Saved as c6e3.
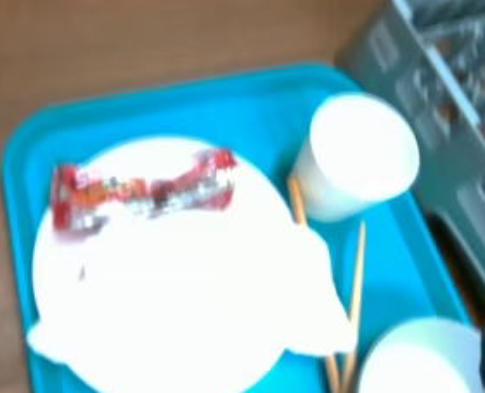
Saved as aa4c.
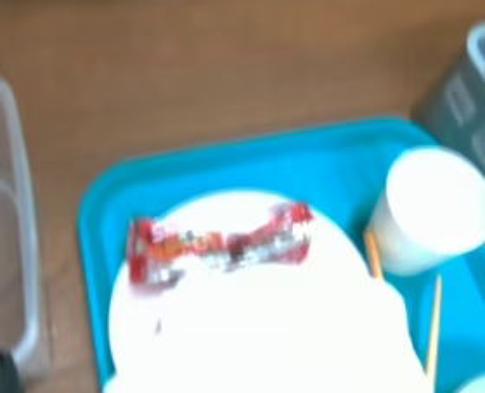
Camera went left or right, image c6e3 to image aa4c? left
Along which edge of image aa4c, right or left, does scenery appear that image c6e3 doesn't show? left
